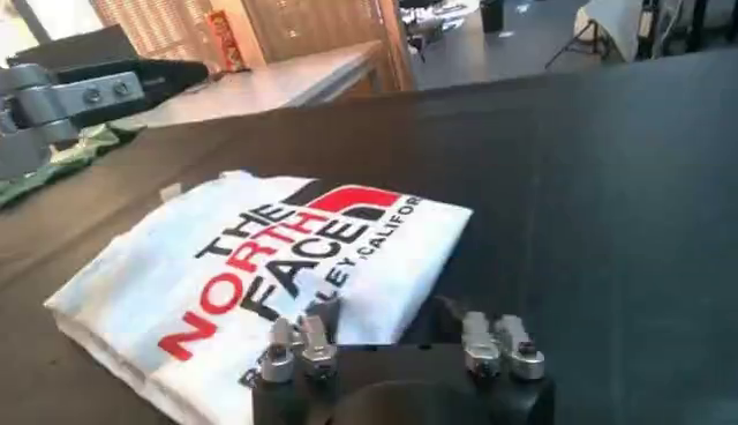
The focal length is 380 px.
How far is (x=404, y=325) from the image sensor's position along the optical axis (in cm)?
20.8

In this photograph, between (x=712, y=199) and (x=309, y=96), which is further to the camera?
(x=309, y=96)

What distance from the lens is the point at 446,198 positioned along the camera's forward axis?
12.99 inches

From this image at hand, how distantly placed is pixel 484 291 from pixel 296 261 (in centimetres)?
12.3

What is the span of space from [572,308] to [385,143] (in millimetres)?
313

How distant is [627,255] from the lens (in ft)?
0.737

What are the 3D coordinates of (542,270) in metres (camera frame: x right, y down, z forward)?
(0.107, 0.033, 0.234)

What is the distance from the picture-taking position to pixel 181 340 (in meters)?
0.224

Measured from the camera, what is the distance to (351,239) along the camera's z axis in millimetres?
266

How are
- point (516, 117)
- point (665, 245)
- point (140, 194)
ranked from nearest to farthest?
1. point (665, 245)
2. point (516, 117)
3. point (140, 194)

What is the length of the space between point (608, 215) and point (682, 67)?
296 millimetres

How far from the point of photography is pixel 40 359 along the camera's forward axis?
29.0 cm

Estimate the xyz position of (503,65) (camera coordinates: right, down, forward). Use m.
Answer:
(1.252, -1.443, 3.550)

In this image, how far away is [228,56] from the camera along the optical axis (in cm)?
139.5

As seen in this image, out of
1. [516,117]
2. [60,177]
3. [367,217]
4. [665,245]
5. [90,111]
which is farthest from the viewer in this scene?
[60,177]

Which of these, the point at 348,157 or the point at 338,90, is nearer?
the point at 348,157

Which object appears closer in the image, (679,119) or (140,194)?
(679,119)

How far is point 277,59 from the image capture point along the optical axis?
154.2 cm

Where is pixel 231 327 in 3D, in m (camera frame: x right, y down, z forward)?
(-0.083, 0.065, 0.222)

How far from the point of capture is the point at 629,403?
0.523 ft

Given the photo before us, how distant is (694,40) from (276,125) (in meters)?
2.078

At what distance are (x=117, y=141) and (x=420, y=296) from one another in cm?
99.1

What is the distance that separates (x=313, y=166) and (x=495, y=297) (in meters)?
0.305
